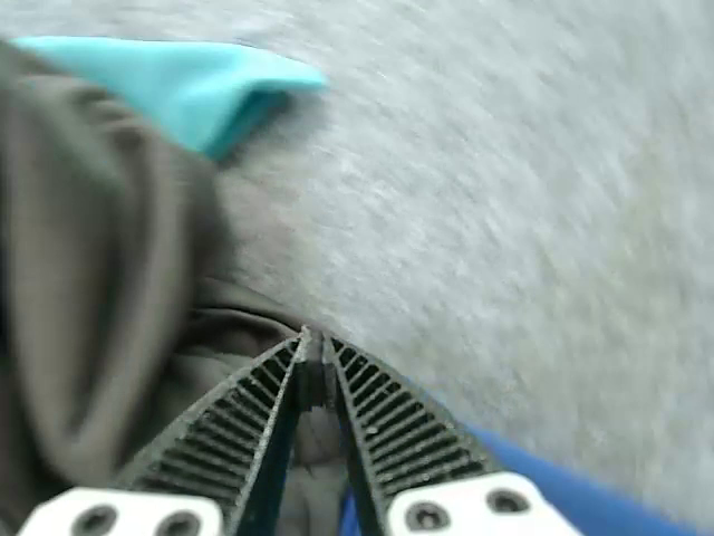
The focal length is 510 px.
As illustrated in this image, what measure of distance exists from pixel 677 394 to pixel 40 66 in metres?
0.219

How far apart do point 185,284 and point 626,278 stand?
0.146m

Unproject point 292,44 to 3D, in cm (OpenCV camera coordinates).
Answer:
(-2.1, -8.5, 19.8)

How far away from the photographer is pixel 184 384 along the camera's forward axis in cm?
12.9

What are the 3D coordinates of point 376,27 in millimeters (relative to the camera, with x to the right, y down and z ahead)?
(12, -93, 201)

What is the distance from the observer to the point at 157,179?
13.0cm

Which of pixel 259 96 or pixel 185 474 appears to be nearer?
pixel 185 474

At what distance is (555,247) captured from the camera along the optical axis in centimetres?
17.9

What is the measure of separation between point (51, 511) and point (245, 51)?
0.151m

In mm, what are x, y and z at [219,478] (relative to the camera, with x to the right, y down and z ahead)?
(-20, 34, 81)

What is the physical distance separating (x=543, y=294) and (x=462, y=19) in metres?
0.113

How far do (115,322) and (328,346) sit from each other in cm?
4.8

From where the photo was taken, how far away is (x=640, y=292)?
17.5 centimetres

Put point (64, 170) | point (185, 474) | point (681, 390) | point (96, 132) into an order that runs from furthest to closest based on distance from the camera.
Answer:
point (681, 390), point (96, 132), point (64, 170), point (185, 474)

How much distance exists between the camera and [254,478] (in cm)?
8.3

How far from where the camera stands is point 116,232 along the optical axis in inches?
4.69

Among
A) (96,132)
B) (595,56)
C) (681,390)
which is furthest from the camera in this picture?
(595,56)

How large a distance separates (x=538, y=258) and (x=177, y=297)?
0.399ft

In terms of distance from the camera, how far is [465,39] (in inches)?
7.85

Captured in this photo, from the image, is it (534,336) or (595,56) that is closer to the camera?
(534,336)

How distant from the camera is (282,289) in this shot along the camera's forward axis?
0.566 feet

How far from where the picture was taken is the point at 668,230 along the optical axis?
0.595ft

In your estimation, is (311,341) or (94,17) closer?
(311,341)
